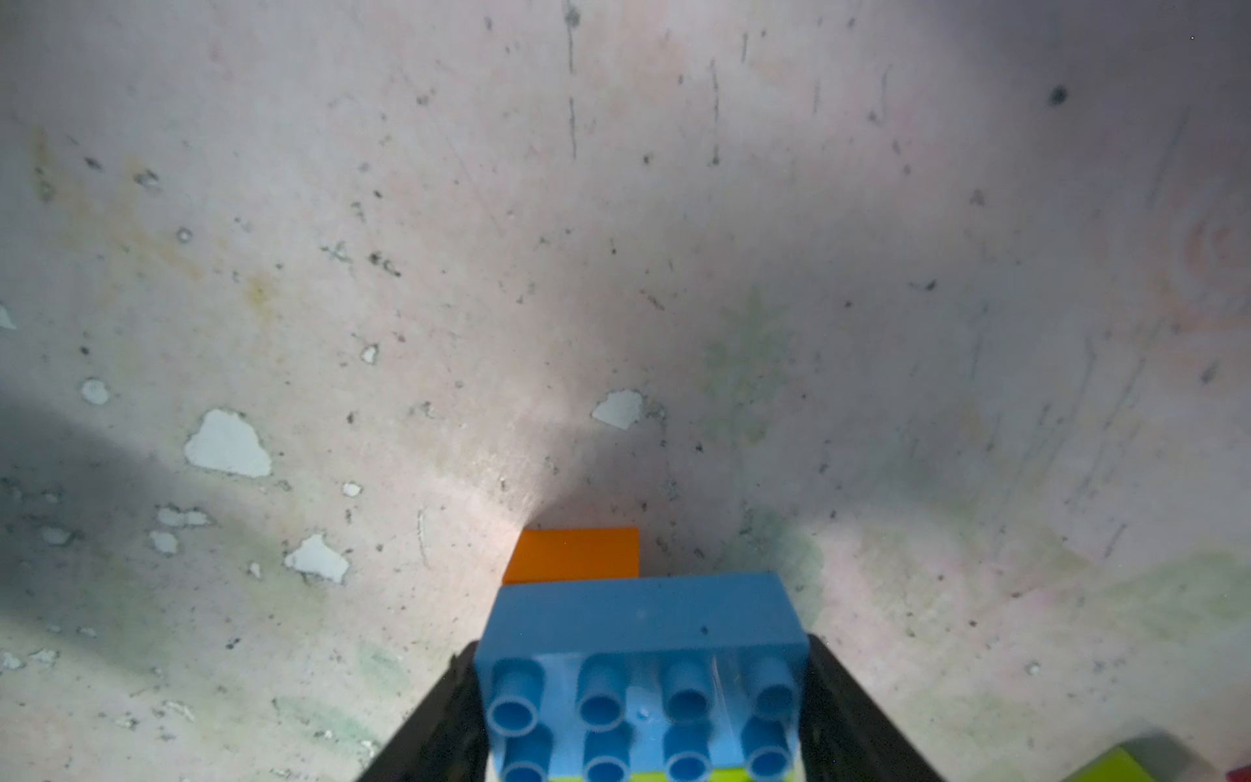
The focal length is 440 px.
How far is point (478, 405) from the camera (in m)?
0.11
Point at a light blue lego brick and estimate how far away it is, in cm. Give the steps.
Pixel: (671, 663)
Edges: (480, 682), (803, 676)
Size in the image = √((803 - 480)² + (682 - 676)²) = 323 px
Actual size ≈ 5.8 cm
Depth = focal length · actual size / size in the image = 440 · 5.8 / 323 = 7.9 cm
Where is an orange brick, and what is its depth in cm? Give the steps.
Pixel: (554, 555)
Edges: (511, 557), (639, 550)
Size in the image = √((639 - 511)² + (557 - 550)²) = 128 px
Actual size ≈ 3.1 cm
Depth = focal length · actual size / size in the image = 440 · 3.1 / 128 = 10.7 cm
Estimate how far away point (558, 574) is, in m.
0.10
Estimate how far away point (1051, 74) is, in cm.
8.3
